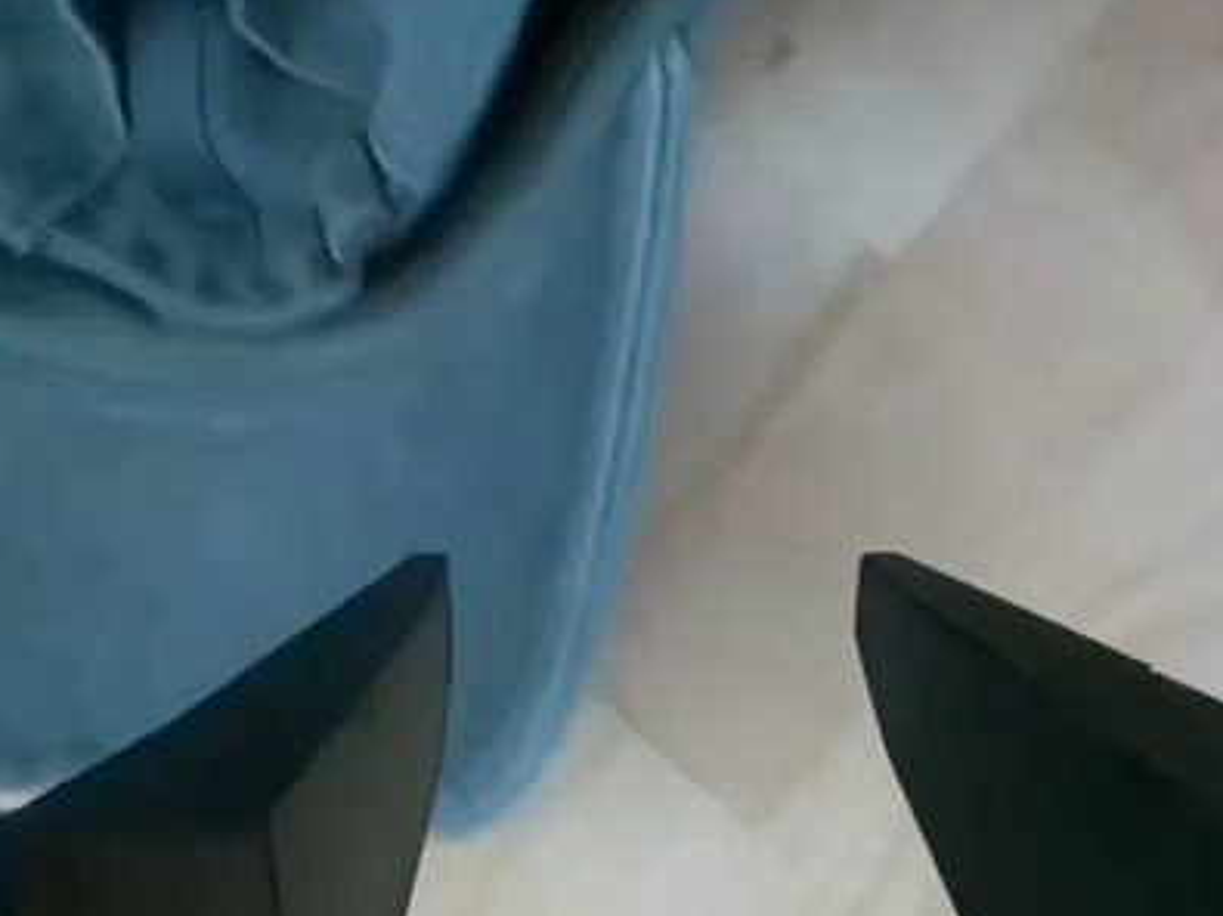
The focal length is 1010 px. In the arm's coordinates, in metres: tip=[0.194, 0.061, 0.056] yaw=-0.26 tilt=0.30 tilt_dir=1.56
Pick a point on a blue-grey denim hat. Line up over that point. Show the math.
Blue-grey denim hat: pixel (82, 276)
Going straight down, the gripper lands at: (638, 515)
Error right in the picture ≈ -0.089 m
Error up in the picture ≈ 0.037 m
Picture right, in the arm's axes = (cos(yaw), sin(yaw)) = (cos(-0.26), sin(-0.26)) = (0.966, -0.257)
Picture up, in the arm's axes = (-sin(yaw), cos(yaw)) = (0.257, 0.966)
Move = error right × picture right + error up × picture up = -0.089 × (0.966, -0.257) + 0.037 × (0.257, 0.966) = (-0.076, 0.059) m
Target = tip + move = (0.194, 0.061) + (-0.076, 0.059) = (0.118, 0.120) m
Distance to move = √((-0.076)² + 0.059²) = 0.096 m
Lined up to begin with (within 0.02 m)? 0.096 ≥ 0.02, so no
